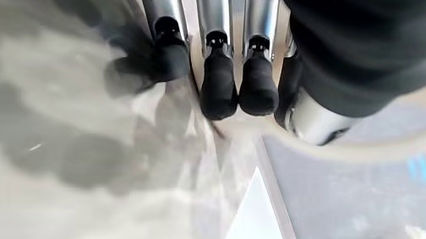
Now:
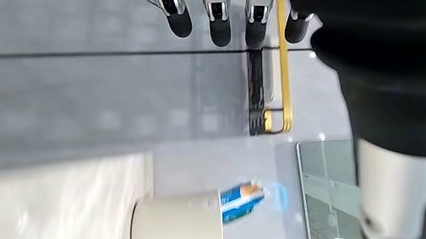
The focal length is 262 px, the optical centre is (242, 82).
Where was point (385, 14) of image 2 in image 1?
on the gripper
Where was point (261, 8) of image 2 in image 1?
on the gripper
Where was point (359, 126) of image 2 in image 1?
on the gripper
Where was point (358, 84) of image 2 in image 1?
on the gripper
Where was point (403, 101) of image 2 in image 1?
on the gripper
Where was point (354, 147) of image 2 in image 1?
on the gripper
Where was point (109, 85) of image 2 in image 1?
out of view
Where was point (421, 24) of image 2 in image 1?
on the gripper
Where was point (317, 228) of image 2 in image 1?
out of view
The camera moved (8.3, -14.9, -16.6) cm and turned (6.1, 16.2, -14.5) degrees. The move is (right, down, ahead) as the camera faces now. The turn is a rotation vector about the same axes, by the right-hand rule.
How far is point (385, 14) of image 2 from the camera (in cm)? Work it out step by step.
In image 1: it moves with the camera, so can't triangulate
Depth by eye ≈ 5.4 cm
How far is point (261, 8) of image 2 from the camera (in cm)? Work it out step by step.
In image 1: it moves with the camera, so can't triangulate
Depth by eye ≈ 13.7 cm
